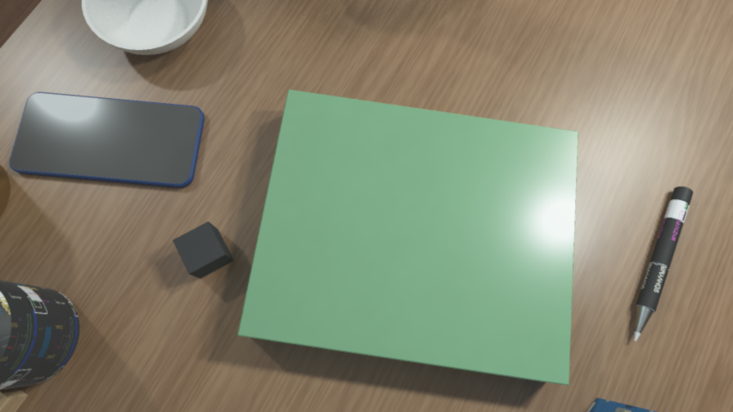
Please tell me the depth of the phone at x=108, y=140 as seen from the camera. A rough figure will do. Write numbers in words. forty-four centimetres
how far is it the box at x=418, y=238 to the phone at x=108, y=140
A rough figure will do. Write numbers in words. twenty-eight centimetres
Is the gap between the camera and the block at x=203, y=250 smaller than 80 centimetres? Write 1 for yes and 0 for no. 1
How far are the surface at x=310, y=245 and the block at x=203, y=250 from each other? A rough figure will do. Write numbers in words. nine centimetres
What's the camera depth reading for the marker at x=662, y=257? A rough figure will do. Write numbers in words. forty-two centimetres
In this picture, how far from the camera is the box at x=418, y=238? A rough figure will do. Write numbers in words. thirty-nine centimetres
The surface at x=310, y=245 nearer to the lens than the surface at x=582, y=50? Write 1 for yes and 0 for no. 1
